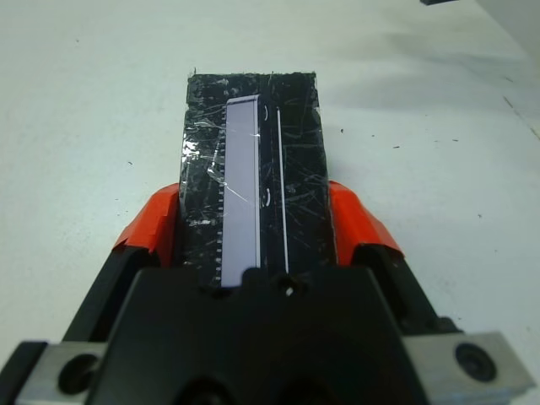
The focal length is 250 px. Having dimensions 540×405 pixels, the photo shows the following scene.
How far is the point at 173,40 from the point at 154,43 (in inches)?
0.60

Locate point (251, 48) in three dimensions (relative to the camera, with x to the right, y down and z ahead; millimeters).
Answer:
(-2, -134, 207)

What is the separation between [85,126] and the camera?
0.162 m

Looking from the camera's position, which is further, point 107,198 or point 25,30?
point 25,30

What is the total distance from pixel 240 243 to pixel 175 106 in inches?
4.79

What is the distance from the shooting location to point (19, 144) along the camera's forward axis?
0.154 m

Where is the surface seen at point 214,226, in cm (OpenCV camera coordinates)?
(-1.6, 0.6, 10.3)

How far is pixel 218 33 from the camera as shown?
218 millimetres

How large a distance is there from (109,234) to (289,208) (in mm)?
90

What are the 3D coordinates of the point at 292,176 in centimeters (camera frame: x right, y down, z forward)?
(1.6, -1.5, 10.8)

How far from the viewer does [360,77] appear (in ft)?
0.611

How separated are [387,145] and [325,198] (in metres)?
0.078

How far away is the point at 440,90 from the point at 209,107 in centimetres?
16.7

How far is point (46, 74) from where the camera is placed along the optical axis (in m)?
0.189

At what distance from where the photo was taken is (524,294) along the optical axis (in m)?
0.108

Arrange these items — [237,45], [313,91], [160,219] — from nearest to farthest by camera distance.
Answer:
[160,219], [313,91], [237,45]

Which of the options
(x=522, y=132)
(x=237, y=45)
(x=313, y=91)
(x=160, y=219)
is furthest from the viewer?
(x=237, y=45)

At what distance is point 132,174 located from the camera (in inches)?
5.64

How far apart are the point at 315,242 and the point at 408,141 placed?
10.5 cm

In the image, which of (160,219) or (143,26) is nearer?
(160,219)

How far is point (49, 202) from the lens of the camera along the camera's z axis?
0.134m

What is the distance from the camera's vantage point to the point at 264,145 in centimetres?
11.3
